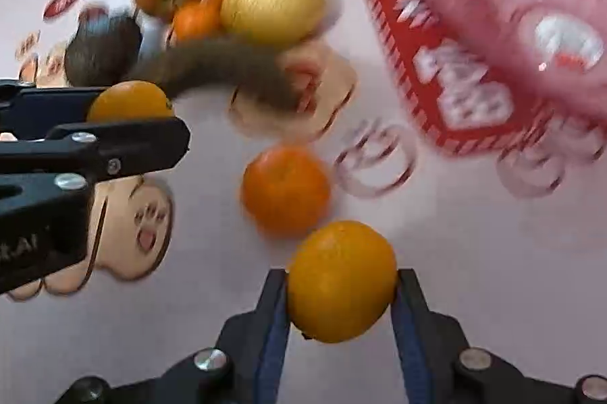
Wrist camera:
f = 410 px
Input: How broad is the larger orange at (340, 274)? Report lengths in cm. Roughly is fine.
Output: 3
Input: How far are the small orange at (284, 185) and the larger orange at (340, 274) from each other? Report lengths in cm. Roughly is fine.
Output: 9
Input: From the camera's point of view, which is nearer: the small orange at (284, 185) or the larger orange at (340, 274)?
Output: larger orange
